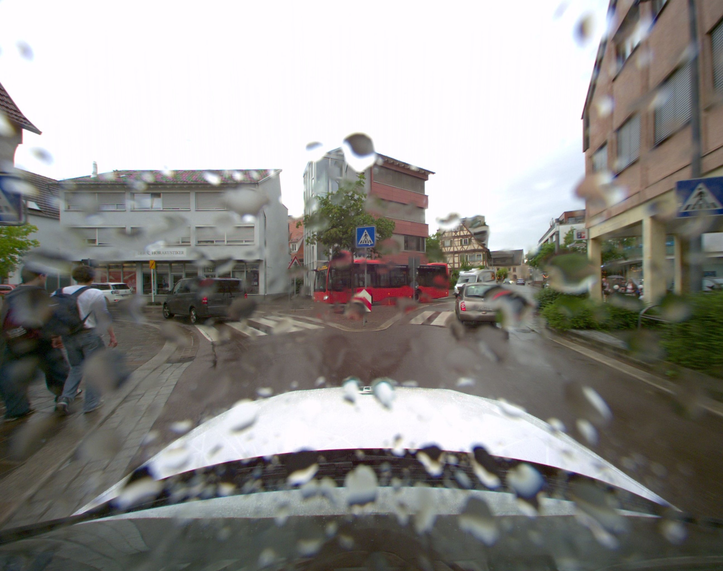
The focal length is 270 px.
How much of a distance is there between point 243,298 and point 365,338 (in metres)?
6.53

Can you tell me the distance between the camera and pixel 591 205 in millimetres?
11278

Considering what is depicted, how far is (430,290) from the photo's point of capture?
811 inches

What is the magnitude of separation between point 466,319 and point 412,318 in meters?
2.62

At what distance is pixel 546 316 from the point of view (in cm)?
835

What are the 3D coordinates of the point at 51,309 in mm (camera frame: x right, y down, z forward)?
(-3490, 284, 2996)

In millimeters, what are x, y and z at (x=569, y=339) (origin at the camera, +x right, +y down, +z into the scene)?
(5156, 1394, 6888)

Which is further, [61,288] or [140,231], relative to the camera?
[140,231]

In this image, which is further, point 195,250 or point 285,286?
point 285,286

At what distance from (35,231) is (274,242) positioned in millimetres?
21899

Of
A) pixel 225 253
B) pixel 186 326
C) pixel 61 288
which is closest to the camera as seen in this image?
pixel 61 288

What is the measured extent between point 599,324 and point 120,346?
10046 mm

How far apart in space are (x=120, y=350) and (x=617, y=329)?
10.3 metres

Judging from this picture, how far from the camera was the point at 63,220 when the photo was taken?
3.77m

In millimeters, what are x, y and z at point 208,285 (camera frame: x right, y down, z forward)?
(-6032, 76, 10304)

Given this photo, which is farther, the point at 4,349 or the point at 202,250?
the point at 202,250

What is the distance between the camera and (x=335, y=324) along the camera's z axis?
30.5ft

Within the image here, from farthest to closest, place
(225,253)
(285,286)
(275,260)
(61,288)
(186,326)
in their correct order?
(285,286) → (275,260) → (225,253) → (186,326) → (61,288)

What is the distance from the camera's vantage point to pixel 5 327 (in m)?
3.24

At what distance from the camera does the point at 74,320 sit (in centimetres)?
314

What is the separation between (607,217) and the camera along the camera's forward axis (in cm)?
980

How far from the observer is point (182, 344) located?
716 cm

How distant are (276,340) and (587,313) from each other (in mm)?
8397
